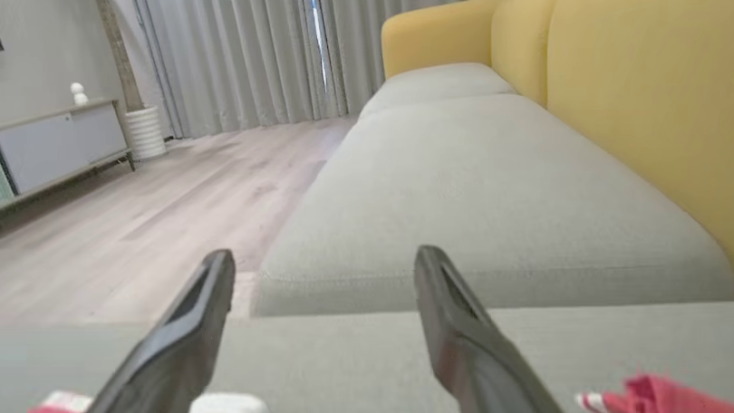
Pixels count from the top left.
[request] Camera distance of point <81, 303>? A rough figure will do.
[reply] ~122 cm
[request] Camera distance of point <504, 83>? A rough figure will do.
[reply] ~167 cm
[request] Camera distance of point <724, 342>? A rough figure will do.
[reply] ~31 cm
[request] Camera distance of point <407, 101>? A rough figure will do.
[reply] ~154 cm
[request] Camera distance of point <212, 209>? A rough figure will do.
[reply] ~187 cm
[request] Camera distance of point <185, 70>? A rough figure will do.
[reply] ~367 cm
